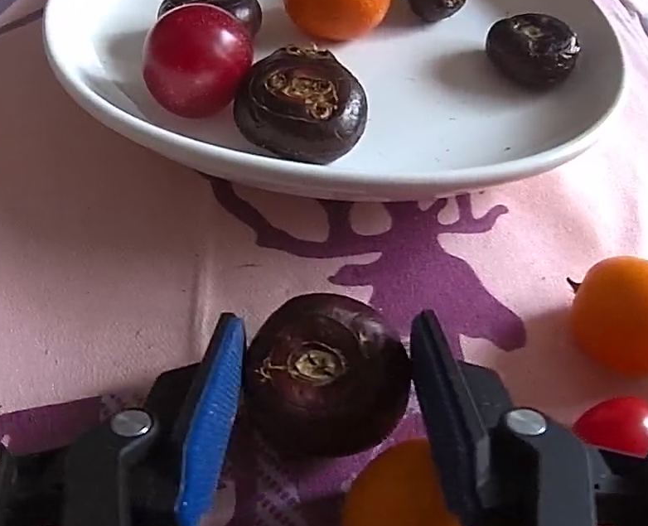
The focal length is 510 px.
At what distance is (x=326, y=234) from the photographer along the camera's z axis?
162 mm

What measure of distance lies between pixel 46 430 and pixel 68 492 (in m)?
0.07

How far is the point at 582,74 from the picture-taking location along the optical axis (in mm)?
189

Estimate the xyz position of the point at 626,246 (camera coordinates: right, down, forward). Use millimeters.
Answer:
(115, -3, 169)

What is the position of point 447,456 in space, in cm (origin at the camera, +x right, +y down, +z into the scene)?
(2.1, 3.4, 8.3)

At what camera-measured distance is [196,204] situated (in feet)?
0.54

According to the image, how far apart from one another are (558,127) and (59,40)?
189 millimetres

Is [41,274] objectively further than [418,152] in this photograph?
No

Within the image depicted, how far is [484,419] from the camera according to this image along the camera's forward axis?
0.271 feet

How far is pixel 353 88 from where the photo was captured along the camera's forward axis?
0.16 meters

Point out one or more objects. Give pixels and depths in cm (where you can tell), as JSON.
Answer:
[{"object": "dark brown water chestnut", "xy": [326, 383]}, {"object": "red tomato", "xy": [620, 424], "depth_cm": 11.1}, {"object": "white oval plate", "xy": [466, 147], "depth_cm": 17.4}]

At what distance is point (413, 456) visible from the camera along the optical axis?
0.335ft

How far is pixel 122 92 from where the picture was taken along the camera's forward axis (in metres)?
0.17

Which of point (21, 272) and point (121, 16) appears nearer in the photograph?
point (21, 272)

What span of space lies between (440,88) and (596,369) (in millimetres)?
123

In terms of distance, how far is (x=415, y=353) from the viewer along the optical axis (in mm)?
111

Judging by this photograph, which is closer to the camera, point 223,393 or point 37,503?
point 37,503

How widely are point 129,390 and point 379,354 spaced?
69 millimetres
